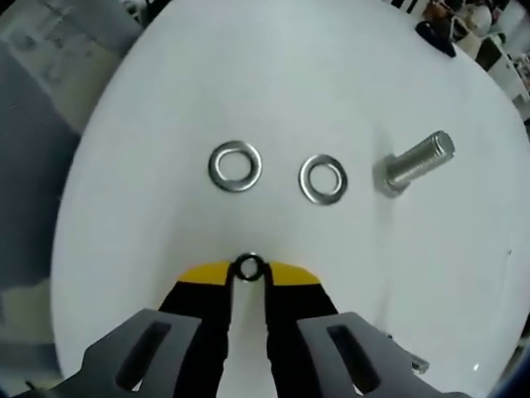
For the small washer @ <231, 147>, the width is 35 millimetres.
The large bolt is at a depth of 111 millimetres.
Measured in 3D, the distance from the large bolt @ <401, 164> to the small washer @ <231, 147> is 117 millimetres.
